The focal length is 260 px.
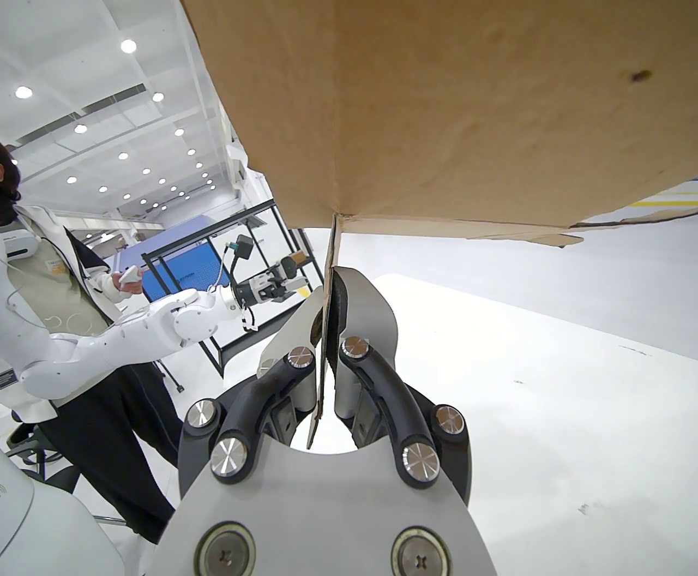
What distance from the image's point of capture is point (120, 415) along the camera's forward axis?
0.780 metres

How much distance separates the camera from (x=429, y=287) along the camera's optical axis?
2.195 ft

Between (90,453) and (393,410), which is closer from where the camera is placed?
(393,410)

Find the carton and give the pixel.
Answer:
[463, 109]

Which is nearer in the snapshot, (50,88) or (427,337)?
(427,337)

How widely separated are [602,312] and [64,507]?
6.226 ft

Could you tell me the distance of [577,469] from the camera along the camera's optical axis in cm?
22.7

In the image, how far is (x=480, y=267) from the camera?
209.7 centimetres

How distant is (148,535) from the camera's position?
0.814m

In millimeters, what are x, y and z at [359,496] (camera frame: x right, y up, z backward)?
(6, -45, -55)

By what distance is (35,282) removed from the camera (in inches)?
24.63

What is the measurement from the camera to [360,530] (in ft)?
0.164

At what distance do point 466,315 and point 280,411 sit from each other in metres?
0.512

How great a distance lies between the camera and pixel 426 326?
0.533 m

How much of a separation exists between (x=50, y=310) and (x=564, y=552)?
3.313 feet

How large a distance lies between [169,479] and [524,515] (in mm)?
1760

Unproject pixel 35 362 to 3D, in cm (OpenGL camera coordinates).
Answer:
(-60.1, -15.5, -50.8)
